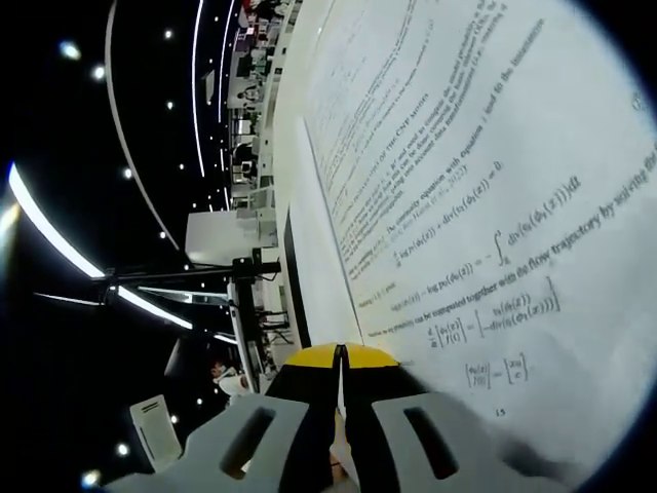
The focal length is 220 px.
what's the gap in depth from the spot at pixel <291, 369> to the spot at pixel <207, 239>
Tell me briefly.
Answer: 388.9 centimetres farther.
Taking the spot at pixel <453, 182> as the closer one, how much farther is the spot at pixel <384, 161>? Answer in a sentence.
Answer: It's 3.7 centimetres farther away.
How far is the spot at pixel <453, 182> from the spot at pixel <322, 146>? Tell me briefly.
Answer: Looks like 15.6 centimetres.
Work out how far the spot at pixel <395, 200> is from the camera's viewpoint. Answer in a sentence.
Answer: The spot at pixel <395, 200> sits about 9.4 centimetres away.
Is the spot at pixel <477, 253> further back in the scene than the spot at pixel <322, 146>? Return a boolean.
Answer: False
